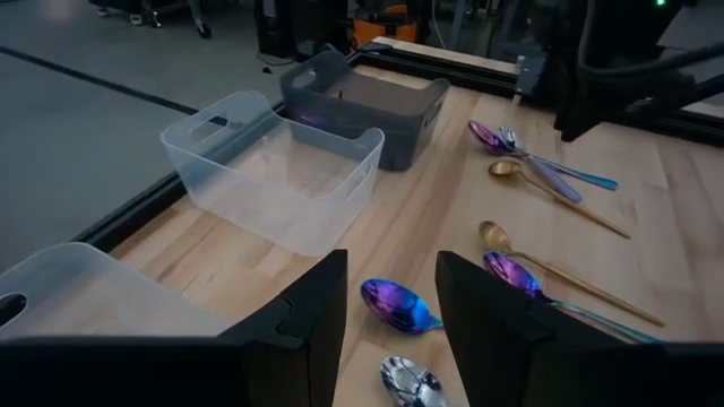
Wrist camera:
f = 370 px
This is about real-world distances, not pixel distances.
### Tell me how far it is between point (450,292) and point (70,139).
~2.465 meters

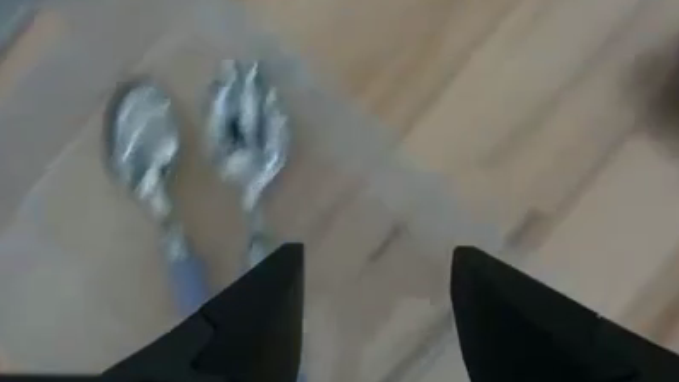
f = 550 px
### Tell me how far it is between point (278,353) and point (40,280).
~0.199 meters

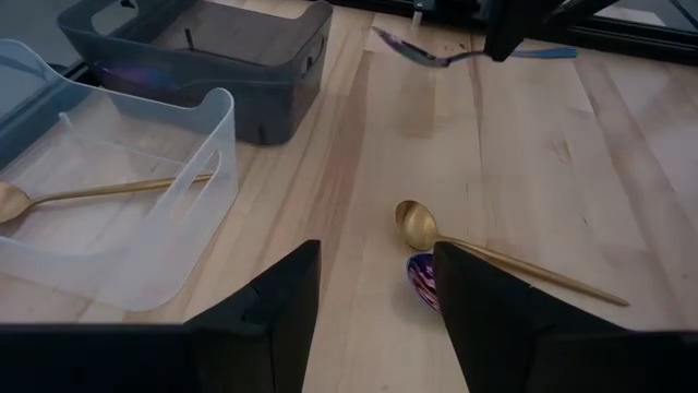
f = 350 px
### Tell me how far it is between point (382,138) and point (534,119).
~0.178 meters

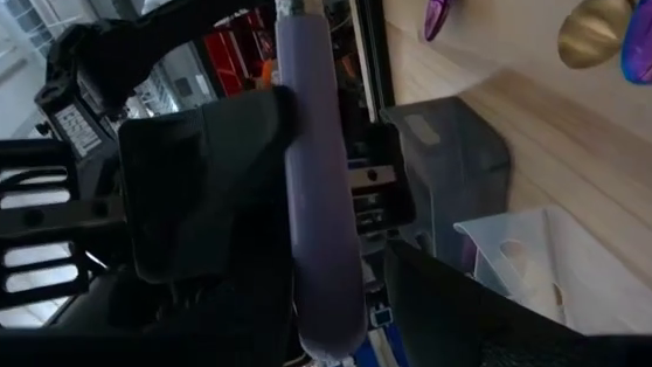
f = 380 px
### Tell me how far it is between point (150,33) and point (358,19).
~0.359 meters

